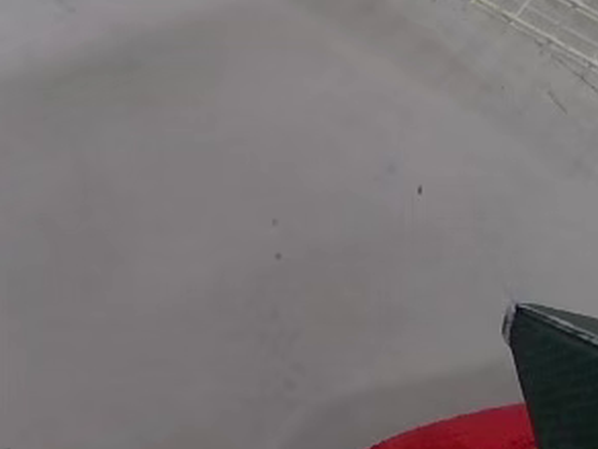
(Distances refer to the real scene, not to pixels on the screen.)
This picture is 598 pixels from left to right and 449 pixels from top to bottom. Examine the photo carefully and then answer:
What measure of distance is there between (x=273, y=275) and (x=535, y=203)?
0.086 metres

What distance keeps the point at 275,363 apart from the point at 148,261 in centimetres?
4.2

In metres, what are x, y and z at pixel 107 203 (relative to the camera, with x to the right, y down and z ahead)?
(-0.051, -0.006, 0.211)

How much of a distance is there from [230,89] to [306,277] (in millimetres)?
69

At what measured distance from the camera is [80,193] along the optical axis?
0.211 metres

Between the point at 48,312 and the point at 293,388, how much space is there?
6.2cm

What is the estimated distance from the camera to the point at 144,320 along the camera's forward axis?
194 millimetres

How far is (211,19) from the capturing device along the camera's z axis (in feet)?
0.865

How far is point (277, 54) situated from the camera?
0.261 metres

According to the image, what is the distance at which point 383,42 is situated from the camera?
27.5cm

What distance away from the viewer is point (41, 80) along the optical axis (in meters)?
0.230

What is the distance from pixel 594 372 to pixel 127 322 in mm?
129

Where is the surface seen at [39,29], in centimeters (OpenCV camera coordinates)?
(-8.0, -6.0, 24.2)

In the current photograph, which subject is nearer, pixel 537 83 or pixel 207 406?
pixel 207 406

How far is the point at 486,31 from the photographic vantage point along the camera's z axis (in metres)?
0.289

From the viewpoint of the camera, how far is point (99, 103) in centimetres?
23.1

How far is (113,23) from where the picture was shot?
0.825 ft

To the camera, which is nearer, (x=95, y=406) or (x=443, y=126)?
(x=95, y=406)

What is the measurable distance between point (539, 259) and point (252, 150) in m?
0.086

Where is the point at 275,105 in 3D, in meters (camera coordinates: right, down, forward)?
(-0.008, -0.036, 0.248)
